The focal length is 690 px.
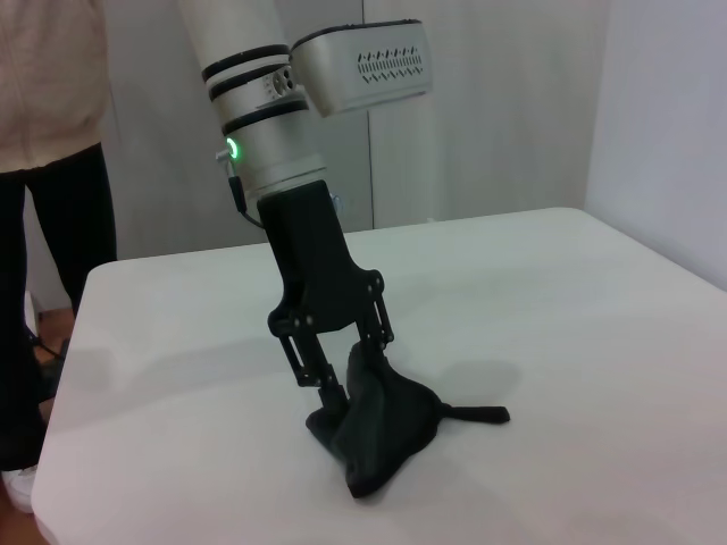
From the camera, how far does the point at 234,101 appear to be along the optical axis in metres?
0.385

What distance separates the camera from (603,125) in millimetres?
828

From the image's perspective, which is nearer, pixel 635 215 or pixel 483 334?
pixel 483 334

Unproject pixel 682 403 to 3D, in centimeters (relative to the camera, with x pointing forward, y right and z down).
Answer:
(50.0, 22.4, 9.3)

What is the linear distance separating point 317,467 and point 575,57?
2.772 ft

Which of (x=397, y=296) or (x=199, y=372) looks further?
(x=397, y=296)

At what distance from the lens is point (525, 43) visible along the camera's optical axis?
119.5cm

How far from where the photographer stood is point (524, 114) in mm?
1229

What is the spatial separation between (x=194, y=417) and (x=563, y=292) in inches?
14.35

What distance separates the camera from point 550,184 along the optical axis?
1.181 meters

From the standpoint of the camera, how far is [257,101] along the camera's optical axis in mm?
384

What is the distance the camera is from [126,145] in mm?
1924

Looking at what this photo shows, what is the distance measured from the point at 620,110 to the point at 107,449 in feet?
2.117

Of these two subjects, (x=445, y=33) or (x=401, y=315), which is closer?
(x=401, y=315)

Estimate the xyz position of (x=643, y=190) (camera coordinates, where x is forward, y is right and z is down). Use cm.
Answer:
(77.2, 30.3, -9.5)

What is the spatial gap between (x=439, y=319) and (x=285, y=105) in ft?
0.942

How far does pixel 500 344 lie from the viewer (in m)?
0.577
